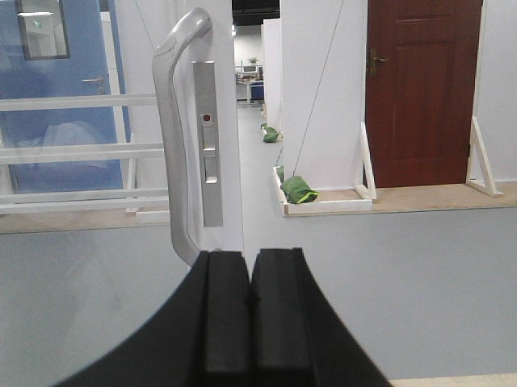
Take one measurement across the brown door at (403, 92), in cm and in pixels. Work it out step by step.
True size ≈ 77.7 cm
Edges: (366, 92), (473, 94)
Size in pixels = √((473 - 366)² + (94 - 92)²) = 107 px
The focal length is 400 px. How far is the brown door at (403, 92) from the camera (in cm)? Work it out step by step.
Depth = focal length × true size / size in pixels = 400 × 77.7 / 107 = 290.5 cm
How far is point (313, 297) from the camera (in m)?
0.094
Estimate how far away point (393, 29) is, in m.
2.845
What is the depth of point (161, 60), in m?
0.463
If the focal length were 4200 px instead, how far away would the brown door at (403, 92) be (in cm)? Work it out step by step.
Depth = focal length × true size / size in pixels = 4200 × 77.7 / 107 = 3049.9 cm
